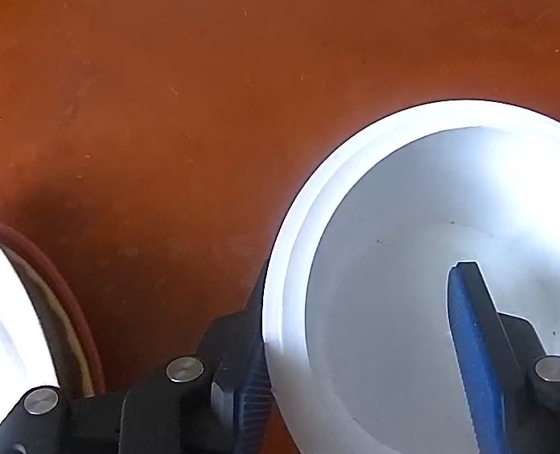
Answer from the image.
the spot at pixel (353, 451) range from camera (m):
0.091
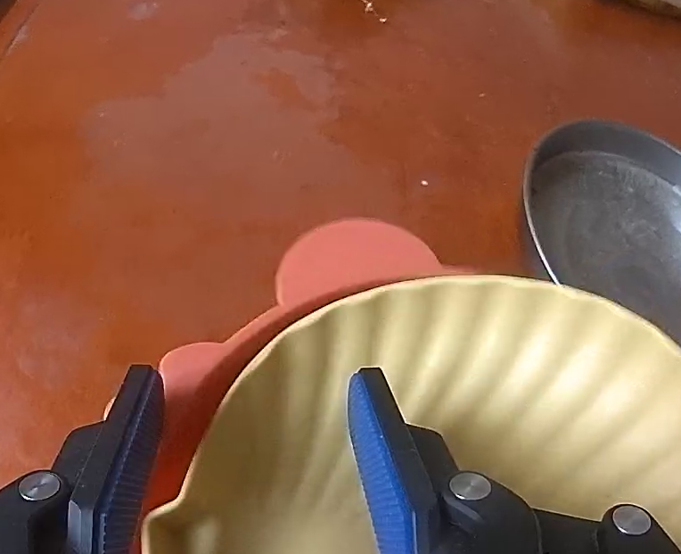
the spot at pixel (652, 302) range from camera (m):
0.204
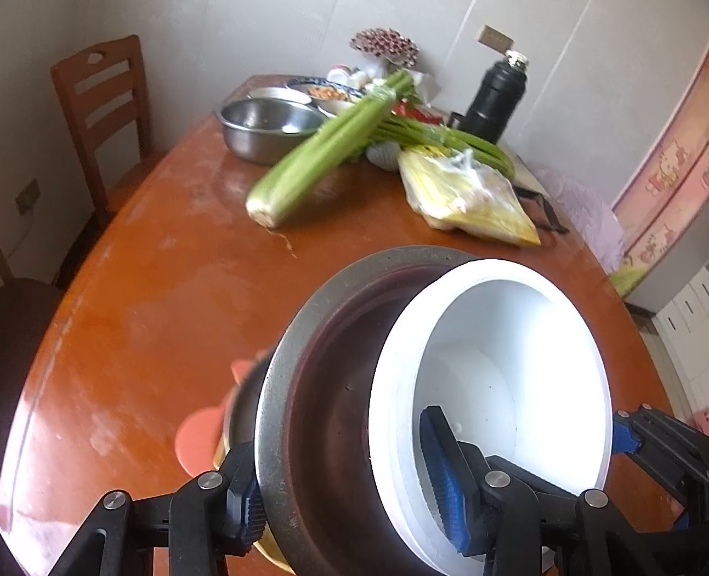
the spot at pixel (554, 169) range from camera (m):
1.232
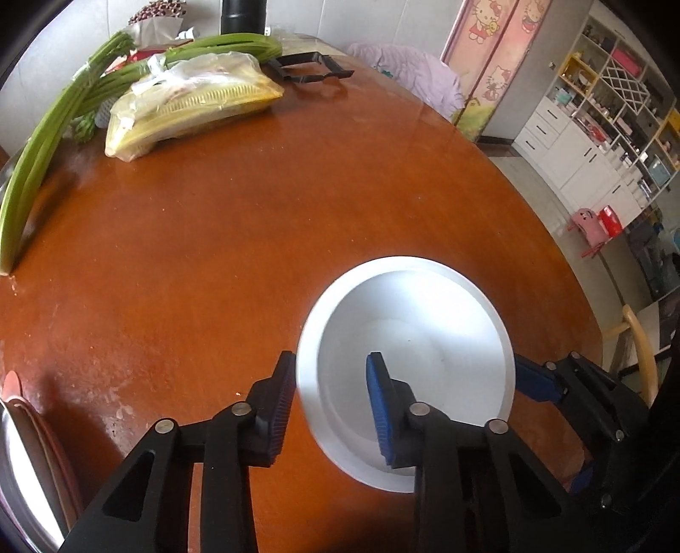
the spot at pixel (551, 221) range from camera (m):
1.658
